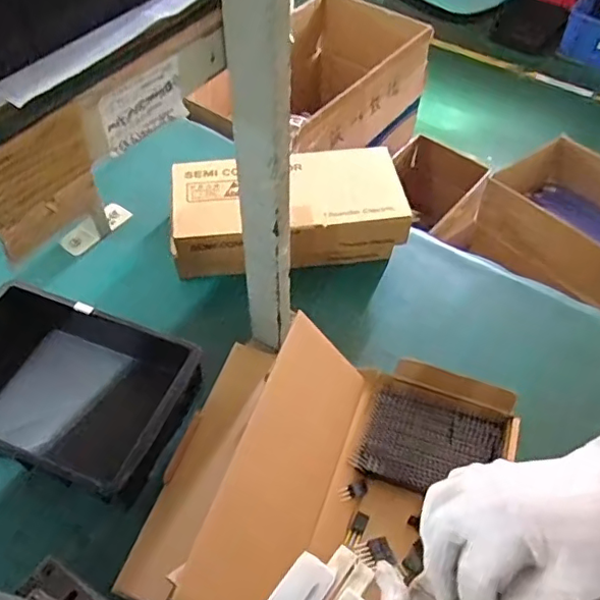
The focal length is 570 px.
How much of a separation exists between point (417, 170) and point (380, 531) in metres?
1.420

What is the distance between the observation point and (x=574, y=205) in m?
1.308

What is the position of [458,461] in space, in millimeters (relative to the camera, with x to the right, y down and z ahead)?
(190, 193, 670)

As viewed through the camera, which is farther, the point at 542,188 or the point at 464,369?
the point at 542,188

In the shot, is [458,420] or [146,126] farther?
[458,420]

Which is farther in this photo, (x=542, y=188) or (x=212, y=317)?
(x=542, y=188)

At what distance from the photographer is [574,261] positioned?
1212 millimetres

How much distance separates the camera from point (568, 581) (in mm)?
310

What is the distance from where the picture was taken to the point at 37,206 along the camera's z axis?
0.400m

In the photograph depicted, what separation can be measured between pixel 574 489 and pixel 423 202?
1.694 m

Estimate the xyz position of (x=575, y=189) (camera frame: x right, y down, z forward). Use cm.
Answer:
(61.7, -24.5, 129.1)

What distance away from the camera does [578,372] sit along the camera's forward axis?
2.650 ft

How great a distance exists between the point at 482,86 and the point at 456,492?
2.585 metres

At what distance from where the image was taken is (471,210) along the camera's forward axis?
5.217 ft

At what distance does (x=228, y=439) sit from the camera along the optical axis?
70.8 cm

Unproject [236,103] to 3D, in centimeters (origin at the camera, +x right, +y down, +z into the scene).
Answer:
(-5.6, -17.4, 51.3)

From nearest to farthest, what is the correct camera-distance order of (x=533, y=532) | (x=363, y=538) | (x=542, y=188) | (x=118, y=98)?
(x=533, y=532)
(x=118, y=98)
(x=363, y=538)
(x=542, y=188)

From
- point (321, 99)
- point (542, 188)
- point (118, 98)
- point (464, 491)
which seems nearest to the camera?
point (464, 491)

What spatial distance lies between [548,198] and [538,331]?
0.603 m

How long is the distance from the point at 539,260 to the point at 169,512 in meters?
0.956

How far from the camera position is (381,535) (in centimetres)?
63.8

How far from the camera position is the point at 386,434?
0.682 m

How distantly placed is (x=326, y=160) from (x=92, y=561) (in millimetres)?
624
